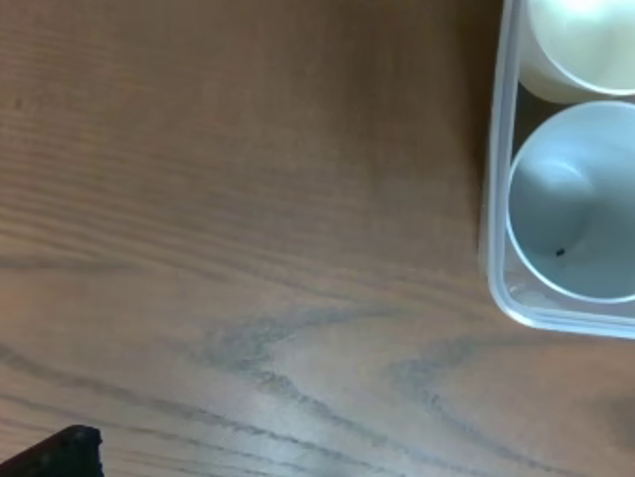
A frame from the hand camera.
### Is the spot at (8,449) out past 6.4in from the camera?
yes

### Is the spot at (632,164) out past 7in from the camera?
yes

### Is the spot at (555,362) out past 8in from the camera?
yes

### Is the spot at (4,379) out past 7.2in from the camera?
yes

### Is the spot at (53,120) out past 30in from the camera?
no

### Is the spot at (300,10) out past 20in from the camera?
no

